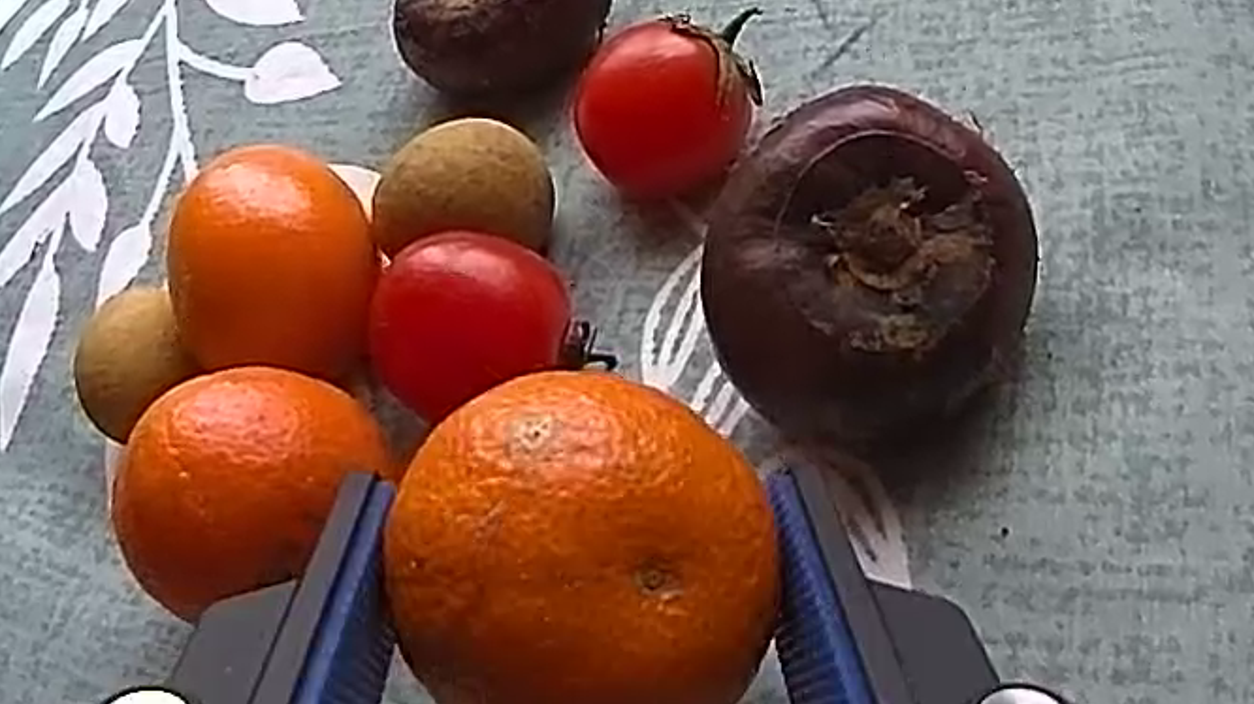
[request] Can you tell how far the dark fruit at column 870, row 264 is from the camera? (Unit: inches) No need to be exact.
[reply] 5 in or so.
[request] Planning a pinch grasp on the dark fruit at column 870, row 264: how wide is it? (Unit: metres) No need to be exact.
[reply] It measures about 0.04 m.
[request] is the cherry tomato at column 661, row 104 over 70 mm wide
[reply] No
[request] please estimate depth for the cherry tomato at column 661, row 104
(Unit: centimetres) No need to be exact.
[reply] 18 cm.
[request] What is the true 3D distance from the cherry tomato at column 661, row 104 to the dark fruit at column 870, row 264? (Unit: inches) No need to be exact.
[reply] Somewhere around 2 in.
